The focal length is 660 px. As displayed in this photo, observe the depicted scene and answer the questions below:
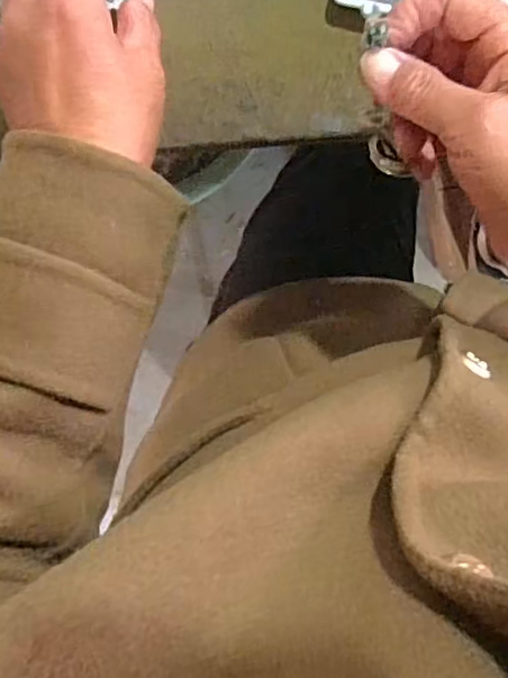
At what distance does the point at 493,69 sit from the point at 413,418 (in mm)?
141

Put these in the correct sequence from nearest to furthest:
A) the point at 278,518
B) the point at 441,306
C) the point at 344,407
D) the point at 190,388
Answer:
the point at 278,518
the point at 344,407
the point at 441,306
the point at 190,388

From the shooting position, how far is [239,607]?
19.8 centimetres

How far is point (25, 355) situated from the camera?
282 millimetres

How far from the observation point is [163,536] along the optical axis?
0.198 m

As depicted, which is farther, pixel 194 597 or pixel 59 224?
pixel 59 224

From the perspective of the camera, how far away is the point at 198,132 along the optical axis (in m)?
0.356

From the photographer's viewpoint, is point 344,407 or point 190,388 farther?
point 190,388

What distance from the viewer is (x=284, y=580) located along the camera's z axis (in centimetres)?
21.0

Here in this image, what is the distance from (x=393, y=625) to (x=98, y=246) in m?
0.185

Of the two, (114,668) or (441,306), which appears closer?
(114,668)

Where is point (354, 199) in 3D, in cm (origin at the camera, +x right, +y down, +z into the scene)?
(8.9, -12.3, 57.2)

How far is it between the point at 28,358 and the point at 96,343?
0.087 feet

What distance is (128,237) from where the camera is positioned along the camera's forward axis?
29.5 cm

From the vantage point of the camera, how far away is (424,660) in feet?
0.557

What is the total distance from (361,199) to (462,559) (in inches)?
16.68

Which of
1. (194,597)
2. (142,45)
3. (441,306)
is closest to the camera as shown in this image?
(194,597)

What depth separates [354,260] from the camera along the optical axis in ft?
1.914

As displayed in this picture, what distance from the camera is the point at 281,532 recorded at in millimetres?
216

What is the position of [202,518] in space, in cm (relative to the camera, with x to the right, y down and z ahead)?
(-1.4, 5.2, 20.4)

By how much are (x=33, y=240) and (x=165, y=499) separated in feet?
0.422

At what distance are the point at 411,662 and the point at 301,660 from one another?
0.098 feet

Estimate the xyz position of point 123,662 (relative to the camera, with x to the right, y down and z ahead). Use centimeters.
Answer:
(-3.1, 7.8, 17.6)
